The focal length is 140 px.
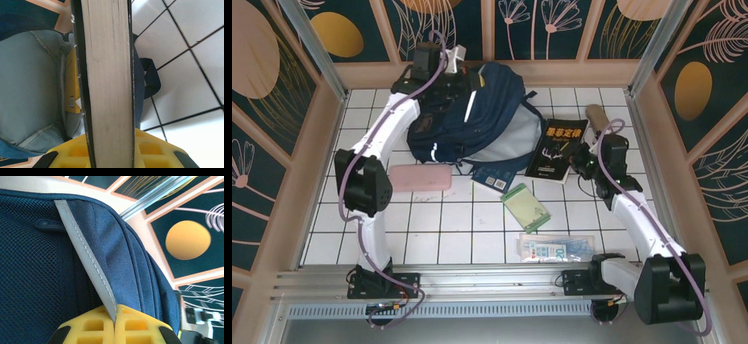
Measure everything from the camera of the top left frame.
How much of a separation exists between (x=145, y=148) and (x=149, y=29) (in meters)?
0.278

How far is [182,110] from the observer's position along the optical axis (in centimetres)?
22.4

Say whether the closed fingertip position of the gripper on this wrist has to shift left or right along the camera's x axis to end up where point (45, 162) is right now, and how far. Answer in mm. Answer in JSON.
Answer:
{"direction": "left", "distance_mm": 29}

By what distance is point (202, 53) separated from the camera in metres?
0.208

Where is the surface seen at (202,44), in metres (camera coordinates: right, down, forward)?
(0.139, -0.062, 0.209)

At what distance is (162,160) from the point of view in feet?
0.187

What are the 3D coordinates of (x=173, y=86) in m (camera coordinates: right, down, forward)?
(0.108, 0.001, 0.240)

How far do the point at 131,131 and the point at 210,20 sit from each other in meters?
0.233

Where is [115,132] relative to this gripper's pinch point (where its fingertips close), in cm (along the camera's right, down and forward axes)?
(-0.1, -1.6, -3.8)

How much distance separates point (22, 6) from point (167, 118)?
521 millimetres

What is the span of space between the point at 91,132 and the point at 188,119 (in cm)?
20.9

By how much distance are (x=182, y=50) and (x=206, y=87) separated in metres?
0.072

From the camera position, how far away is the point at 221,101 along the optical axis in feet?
0.605

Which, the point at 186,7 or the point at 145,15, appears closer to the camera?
the point at 186,7

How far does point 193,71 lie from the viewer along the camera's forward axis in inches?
8.47

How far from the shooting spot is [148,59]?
11.07 inches

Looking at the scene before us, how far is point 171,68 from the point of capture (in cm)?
24.6

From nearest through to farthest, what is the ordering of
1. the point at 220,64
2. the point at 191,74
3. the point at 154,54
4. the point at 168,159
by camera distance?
the point at 168,159 < the point at 220,64 < the point at 191,74 < the point at 154,54

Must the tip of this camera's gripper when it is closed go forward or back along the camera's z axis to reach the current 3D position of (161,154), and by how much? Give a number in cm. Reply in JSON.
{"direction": "back", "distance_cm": 3.1}

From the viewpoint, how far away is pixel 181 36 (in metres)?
0.237

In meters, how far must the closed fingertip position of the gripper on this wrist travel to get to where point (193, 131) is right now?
0.171

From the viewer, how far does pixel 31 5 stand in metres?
0.433

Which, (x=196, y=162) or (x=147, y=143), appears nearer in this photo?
(x=147, y=143)

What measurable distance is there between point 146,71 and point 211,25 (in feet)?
0.412

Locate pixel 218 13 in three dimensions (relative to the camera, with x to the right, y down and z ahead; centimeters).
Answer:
(15.3, -10.4, 19.7)

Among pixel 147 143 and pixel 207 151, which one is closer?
pixel 147 143

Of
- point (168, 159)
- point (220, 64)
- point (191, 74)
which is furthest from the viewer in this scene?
point (191, 74)
